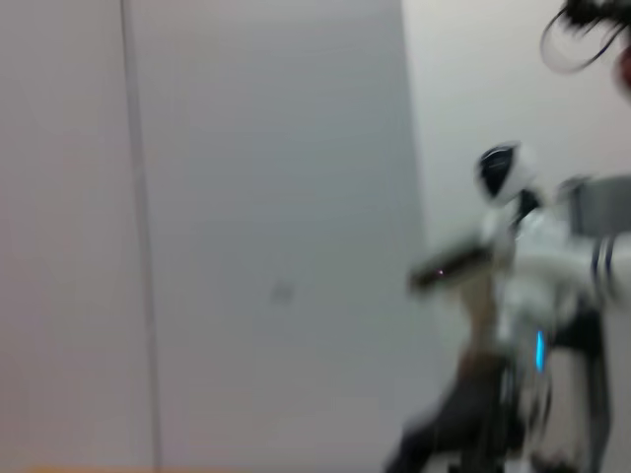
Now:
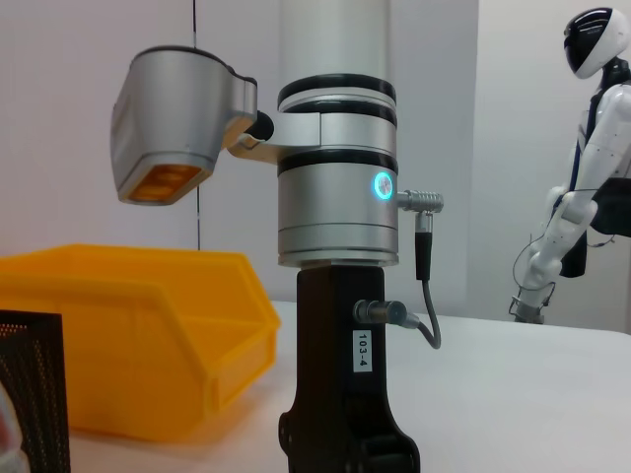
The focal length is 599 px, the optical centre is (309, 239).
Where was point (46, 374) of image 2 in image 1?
out of view
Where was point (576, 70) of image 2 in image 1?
[493, 198]
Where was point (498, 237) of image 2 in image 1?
[436, 361]
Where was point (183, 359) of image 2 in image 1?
out of view
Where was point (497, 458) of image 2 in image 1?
out of view
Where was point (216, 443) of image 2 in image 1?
out of view
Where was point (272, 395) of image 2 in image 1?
out of view
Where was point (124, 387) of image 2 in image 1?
out of view
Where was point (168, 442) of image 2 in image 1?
out of view
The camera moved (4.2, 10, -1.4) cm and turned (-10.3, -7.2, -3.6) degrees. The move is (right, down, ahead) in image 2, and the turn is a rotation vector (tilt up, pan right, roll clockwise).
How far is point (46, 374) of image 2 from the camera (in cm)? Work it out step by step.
Same point in image 1: out of view, so can't triangulate
Depth ≈ 35.0 cm
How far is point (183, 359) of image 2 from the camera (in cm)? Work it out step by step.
Same point in image 1: out of view, so can't triangulate
Depth ≈ 40.6 cm
